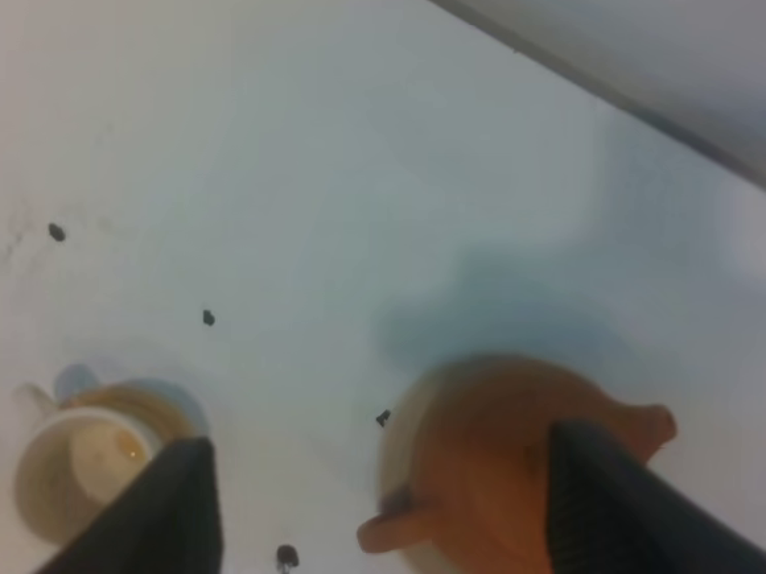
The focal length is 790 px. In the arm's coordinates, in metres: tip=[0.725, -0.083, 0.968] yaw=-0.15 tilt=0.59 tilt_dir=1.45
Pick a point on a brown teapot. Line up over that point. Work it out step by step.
Brown teapot: at (480, 469)
Where the gripper would land: (358, 437)
Offset right in the image ≈ 0.048 m
Offset up in the image ≈ -0.012 m
Image right, in the arm's axes = (cos(yaw), sin(yaw)) = (cos(-0.15), sin(-0.15)) = (0.989, -0.149)
Image up, in the arm's axes = (-sin(yaw), cos(yaw)) = (0.149, 0.989)
Move = offset right * image right + offset up * image up = 0.048 * (0.989, -0.149) + (-0.012) * (0.149, 0.989) = (0.046, -0.019) m
Target = tip + move = (0.725, -0.083) + (0.046, -0.019) = (0.771, -0.102) m
Length of the move = sqrt(0.046^2 + (-0.019)^2) = 0.050 m
Already lined up (within 0.02 m)? 0.050 >= 0.02, so no
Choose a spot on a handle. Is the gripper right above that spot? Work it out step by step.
Handle: at (36, 405)
Where the gripper would land: (358, 437)
Offset right in the image ≈ -0.139 m
Offset up in the image ≈ 0.014 m
Image right, in the arm's axes = (cos(yaw), sin(yaw)) = (cos(-0.15), sin(-0.15)) = (0.989, -0.149)
Image up, in the arm's axes = (-sin(yaw), cos(yaw)) = (0.149, 0.989)
Move = offset right * image right + offset up * image up = -0.139 * (0.989, -0.149) + 0.014 * (0.149, 0.989) = (-0.135, 0.035) m
Target = tip + move = (0.725, -0.083) + (-0.135, 0.035) = (0.590, -0.048) m
Length of the move = sqrt((-0.135)^2 + 0.035^2) = 0.139 m
Lined up (within 0.02 m)? 0.139 >= 0.02, so no
